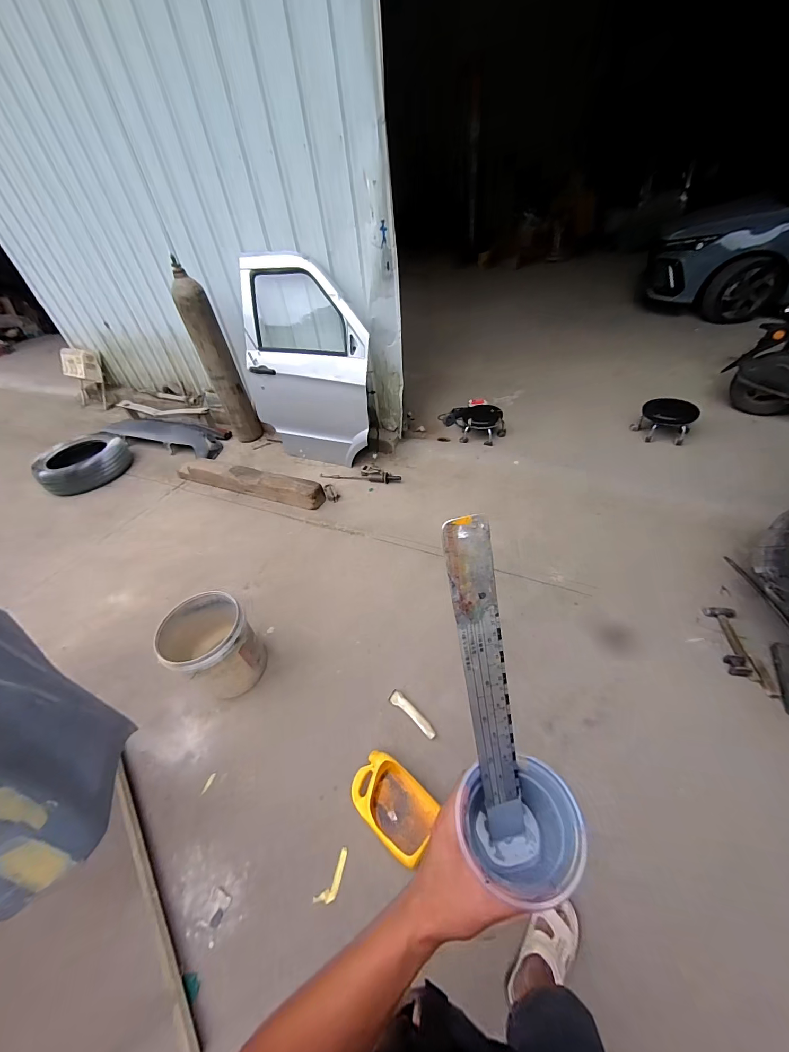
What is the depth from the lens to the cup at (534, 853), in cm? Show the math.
Edges: (522, 756), (522, 910)
Actual size across the view ≈ 12.9 cm
Size in the image = 910 − 756 = 154 px
Focal length ≈ 360 px
Depth = focal length × actual size ÷ size in the image = 360 × 12.9 ÷ 154 = 30.2 cm
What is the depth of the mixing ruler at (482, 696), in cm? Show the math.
Edges: (463, 517), (509, 839)
Actual size across the view ≈ 25.4 cm
Size in the image = √((509 − 463)² + (839 − 517)²) = 325 px
Depth = focal length × actual size ÷ size in the image = 360 × 25.4 ÷ 325 = 28.1 cm
